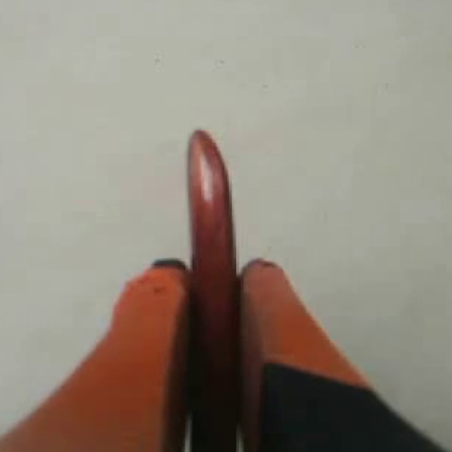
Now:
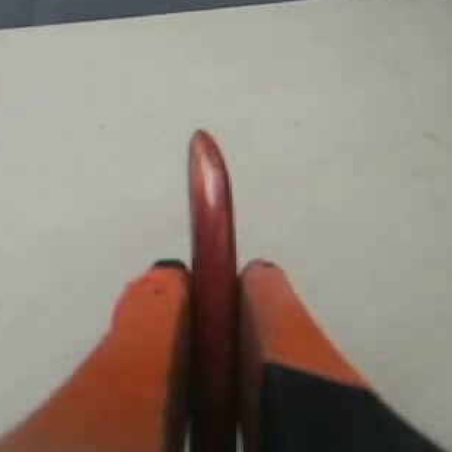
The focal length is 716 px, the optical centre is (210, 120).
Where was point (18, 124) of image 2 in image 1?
[73, 63]
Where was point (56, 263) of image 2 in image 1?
[116, 191]
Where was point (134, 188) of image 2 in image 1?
[190, 118]
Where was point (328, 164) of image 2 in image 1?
[390, 85]
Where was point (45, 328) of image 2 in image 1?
[109, 251]
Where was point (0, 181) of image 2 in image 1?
[59, 117]
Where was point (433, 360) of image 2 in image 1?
out of view
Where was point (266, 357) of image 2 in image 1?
on the gripper
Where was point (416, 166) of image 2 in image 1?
out of view
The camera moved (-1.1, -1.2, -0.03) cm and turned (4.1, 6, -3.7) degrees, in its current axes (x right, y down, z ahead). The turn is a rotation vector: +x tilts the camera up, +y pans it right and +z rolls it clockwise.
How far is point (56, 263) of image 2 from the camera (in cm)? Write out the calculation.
Match in image 1: (116, 191)
Lens distortion: small
Corrected for the turn = (116, 191) rotated by (-4.1, -6, 3.7) degrees = (31, 236)
Parallax in y = 236 - 263 = -27 px
Pixels from centre = 236 - 120 = 116 px
Depth = (focal length * move down - pixels from centre * move ahead) / parallax = (716 * (-1.2) - 116 * (-0.03)) / (-27) = (-859.2 - (-3.48)) / (-27) = -855.72 / (-27) = 31.7 cm
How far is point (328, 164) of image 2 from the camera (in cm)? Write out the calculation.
Match in image 1: (390, 85)
Lens distortion: small
Corrected for the turn = (390, 85) rotated by (-4.1, -6, 3.7) degrees = (312, 146)
Parallax in y = 146 - 164 = -18 px
Pixels from centre = 146 - 120 = 26 px
Depth = (focal length * move down - pixels from centre * move ahead) / parallax = (716 * (-1.2) - 26 * (-0.03)) / (-18) = (-859.2 - (-0.78)) / (-18) = -858.42 / (-18) = 47.7 cm
